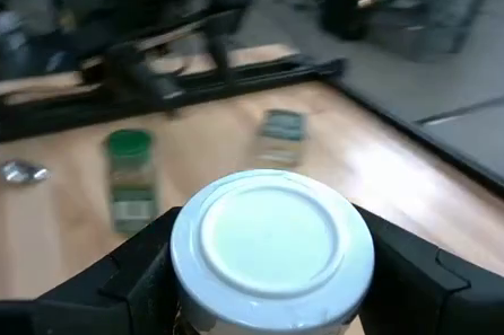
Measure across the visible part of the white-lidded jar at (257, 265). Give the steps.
True size ≈ 4.1 cm
Opposite edges: (173, 265), (373, 265)
Apparent size = 373 - 173 = 200 px
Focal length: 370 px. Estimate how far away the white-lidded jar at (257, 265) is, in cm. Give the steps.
Depth = focal length * true size / apparent size = 370 * 4.1 / 200 = 7.6 cm
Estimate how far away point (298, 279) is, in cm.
7.1
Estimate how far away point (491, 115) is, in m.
2.520
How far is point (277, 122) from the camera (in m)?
0.510
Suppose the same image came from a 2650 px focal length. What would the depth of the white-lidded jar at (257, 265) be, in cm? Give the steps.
Depth = focal length * true size / apparent size = 2650 * 4.1 / 200 = 54.3 cm
